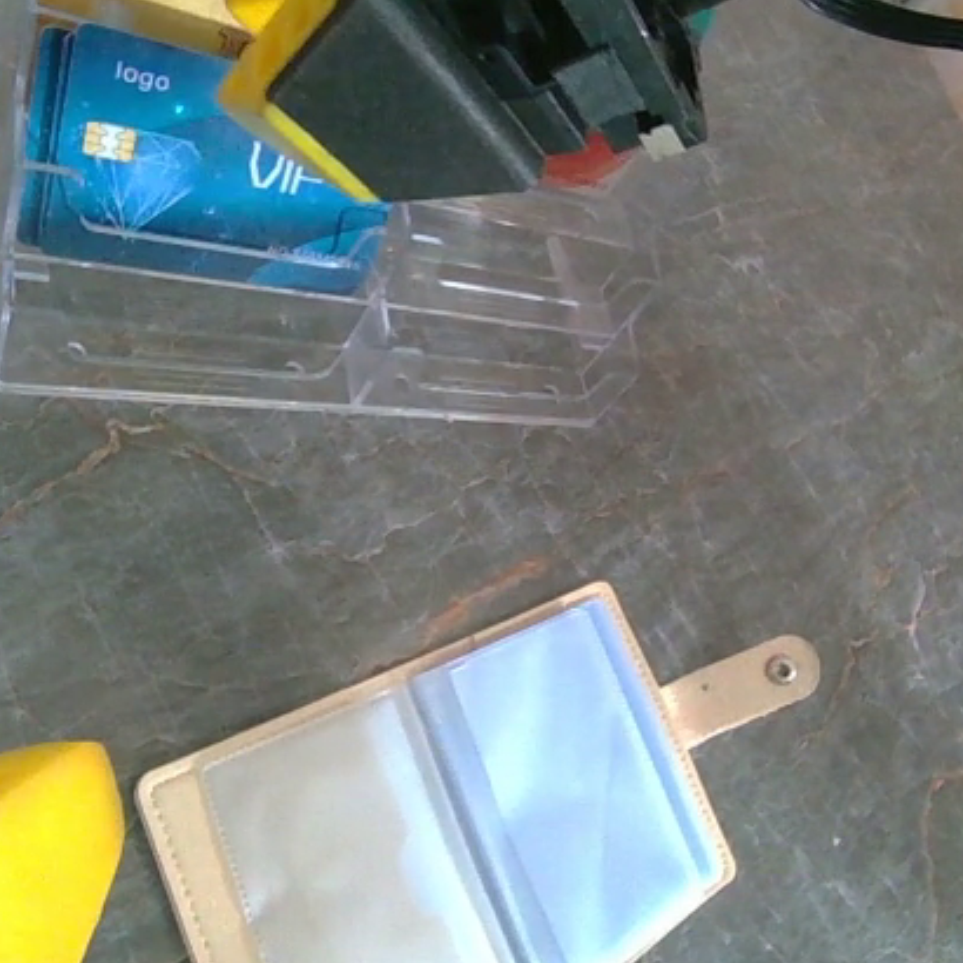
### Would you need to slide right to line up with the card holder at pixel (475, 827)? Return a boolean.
False

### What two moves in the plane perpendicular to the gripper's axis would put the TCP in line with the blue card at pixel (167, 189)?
The alignment correction needed for the blue card at pixel (167, 189) in the tool frame is 10.0 centimeters left and 2.9 centimeters up.

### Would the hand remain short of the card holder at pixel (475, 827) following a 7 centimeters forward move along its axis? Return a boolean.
True

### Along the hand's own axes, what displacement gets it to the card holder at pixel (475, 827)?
Move 2.4 centimeters left, 13.1 centimeters down and 11.0 centimeters forward.

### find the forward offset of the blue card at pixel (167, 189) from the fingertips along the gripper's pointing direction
About 16.3 centimeters along the axis.

